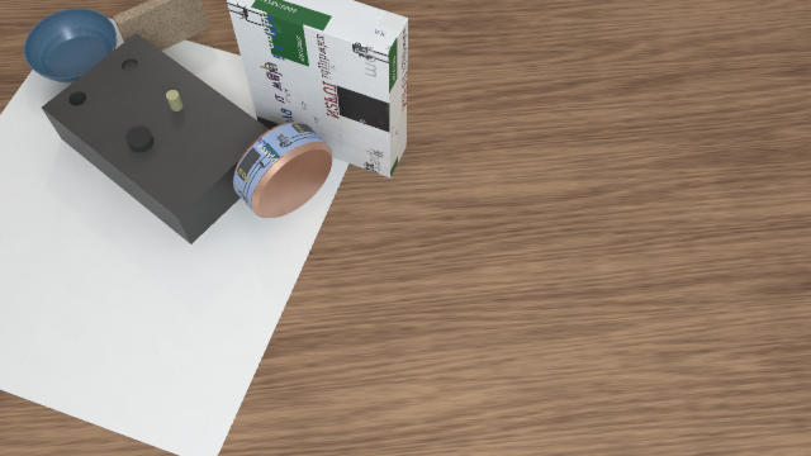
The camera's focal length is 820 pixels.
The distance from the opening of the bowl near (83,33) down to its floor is 23 millimeters.
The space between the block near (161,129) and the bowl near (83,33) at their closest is 12 millimeters.
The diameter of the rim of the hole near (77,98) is 16 millimeters.
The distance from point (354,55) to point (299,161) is 107 millimeters.
